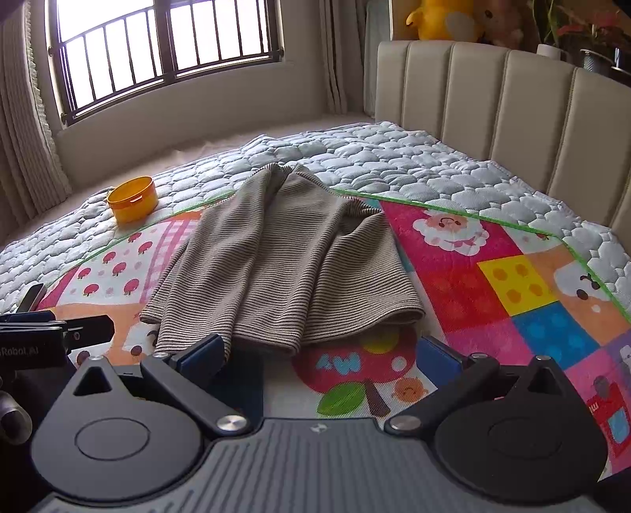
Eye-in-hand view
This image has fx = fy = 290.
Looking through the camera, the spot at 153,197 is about 22.7 in away.
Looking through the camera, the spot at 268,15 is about 50.0 in away.
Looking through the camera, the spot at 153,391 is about 2.9 in away.
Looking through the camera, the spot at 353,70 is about 60.4 in away.
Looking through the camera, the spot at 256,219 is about 16.1 in away.
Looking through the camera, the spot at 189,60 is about 49.4 in away.
